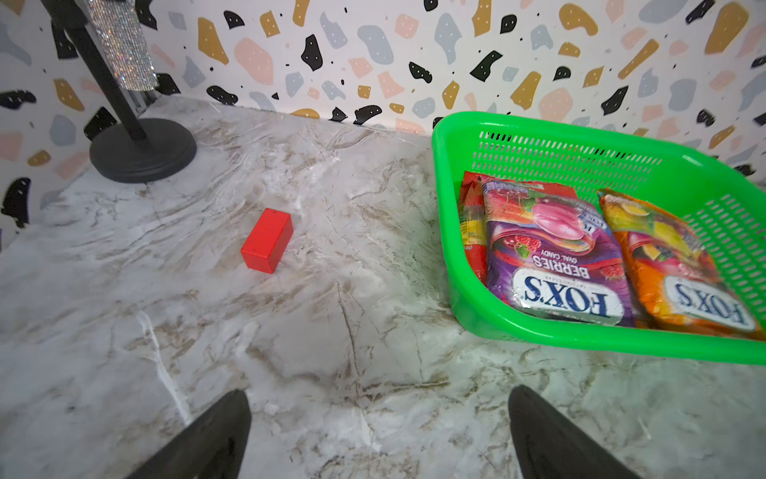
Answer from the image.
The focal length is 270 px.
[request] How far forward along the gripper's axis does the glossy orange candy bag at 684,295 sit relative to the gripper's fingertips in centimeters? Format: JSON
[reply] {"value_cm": 12.5}
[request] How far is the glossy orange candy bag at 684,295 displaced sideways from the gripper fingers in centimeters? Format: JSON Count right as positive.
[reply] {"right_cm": 26.0}
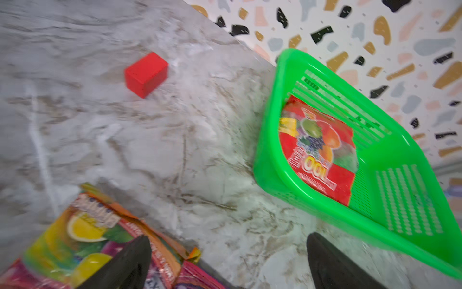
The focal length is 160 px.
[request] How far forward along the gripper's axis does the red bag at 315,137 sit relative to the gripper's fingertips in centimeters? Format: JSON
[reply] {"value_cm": 16.9}
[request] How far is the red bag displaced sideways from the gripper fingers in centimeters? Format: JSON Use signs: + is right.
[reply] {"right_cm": 13.4}
